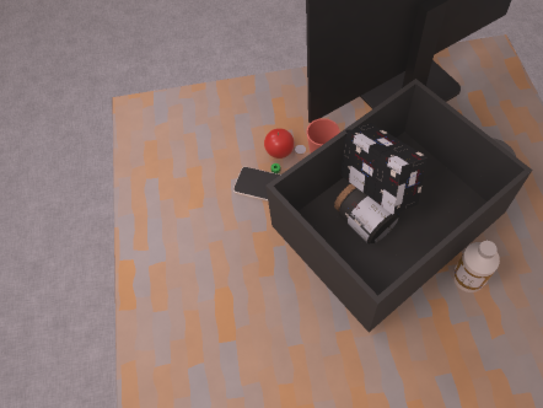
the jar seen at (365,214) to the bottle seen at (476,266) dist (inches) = 9.0
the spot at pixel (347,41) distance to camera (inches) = 40.3
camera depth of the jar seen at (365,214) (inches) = 41.8
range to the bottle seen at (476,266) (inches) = 38.1
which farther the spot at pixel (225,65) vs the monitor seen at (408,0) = spot at pixel (225,65)
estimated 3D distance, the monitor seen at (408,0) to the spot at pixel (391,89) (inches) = 11.7
